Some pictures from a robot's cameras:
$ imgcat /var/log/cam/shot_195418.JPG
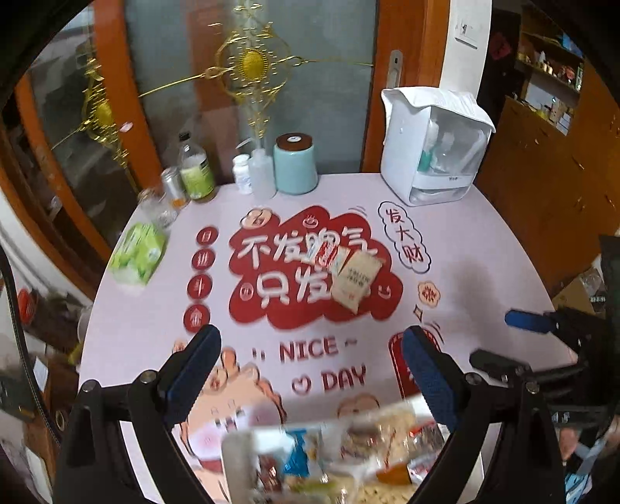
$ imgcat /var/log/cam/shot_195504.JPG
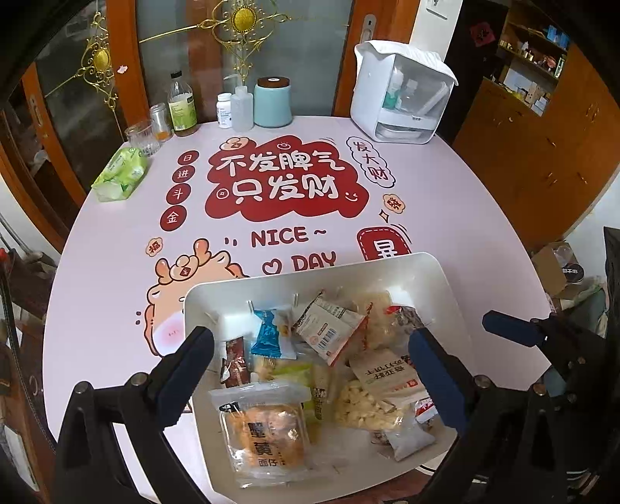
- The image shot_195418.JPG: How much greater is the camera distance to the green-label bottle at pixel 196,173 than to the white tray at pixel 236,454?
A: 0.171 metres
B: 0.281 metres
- B
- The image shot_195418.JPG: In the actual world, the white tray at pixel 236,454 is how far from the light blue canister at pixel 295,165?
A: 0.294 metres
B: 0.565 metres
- B
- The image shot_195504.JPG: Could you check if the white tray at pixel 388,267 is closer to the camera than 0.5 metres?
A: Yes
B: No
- A
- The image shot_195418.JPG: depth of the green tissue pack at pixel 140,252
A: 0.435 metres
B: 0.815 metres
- A
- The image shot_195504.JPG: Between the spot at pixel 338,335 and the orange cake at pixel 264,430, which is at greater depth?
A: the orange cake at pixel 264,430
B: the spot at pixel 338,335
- B
